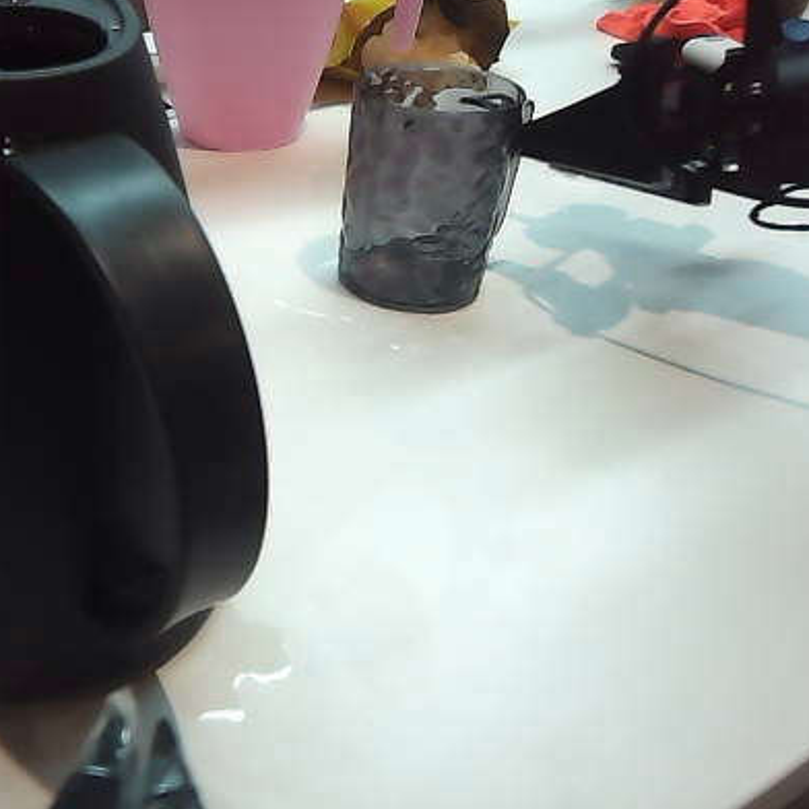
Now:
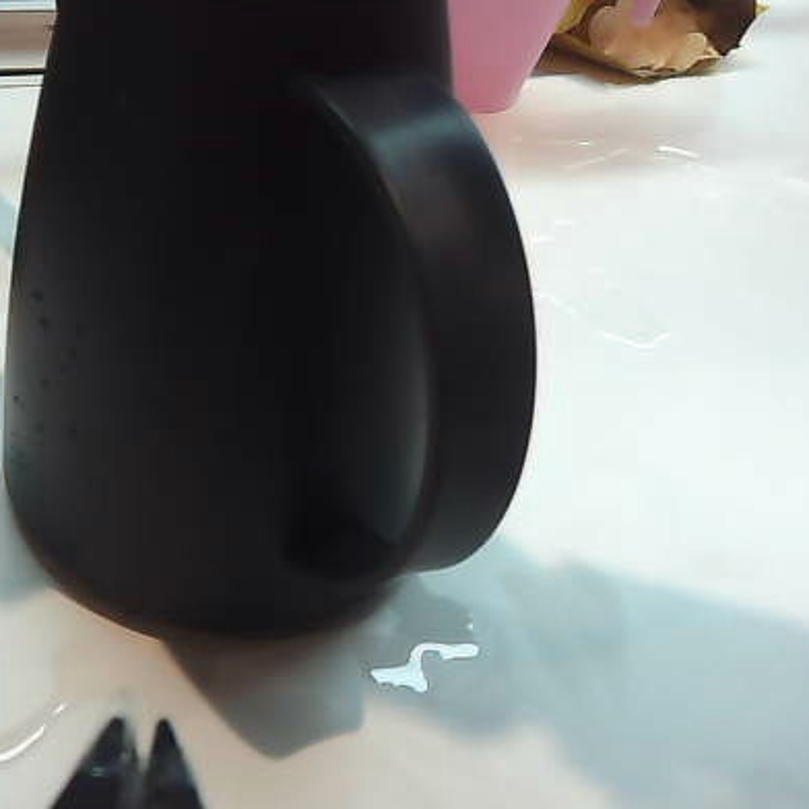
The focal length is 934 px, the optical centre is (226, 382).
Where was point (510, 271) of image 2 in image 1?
[220, 316]
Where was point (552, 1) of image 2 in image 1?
[317, 38]
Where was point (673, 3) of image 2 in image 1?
[435, 26]
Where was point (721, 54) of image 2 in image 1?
[483, 69]
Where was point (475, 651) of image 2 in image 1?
[288, 670]
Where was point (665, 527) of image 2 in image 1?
[457, 519]
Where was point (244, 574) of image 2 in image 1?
[47, 638]
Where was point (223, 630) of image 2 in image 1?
[39, 697]
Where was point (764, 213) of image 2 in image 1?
[529, 213]
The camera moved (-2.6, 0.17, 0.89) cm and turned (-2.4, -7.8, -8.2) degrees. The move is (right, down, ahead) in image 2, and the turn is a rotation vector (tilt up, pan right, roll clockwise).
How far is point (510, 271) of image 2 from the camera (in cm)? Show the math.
In image 1: (220, 316)
Lens distortion: small
With the camera's turn undone = (220, 316) rotated by (2.4, 7.8, 8.2) degrees = (360, 285)
Disparity in x = 360 - 510 = -150 px
Pixels from centre = 360 - 226 = 134 px
Depth = (focal length * move right - pixels from centre * move ahead) / disparity = (934 * (-2.6) - 134 * 0.89) / (-150) = (-2428.4 - 119.26) / (-150) = -2547.66 / (-150) = 17.0 cm
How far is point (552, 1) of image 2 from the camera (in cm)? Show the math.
In image 1: (317, 38)
Lens distortion: small
With the camera's turn undone = (317, 38) rotated by (2.4, 7.8, 8.2) degrees = (504, 10)
Disparity in x = 504 - 552 = -48 px
Pixels from centre = 504 - 226 = 278 px
Depth = (focal length * move right - pixels from centre * move ahead) / disparity = (934 * (-2.6) - 278 * 0.89) / (-48) = (-2428.4 - 247.42) / (-48) = -2675.82 / (-48) = 55.7 cm
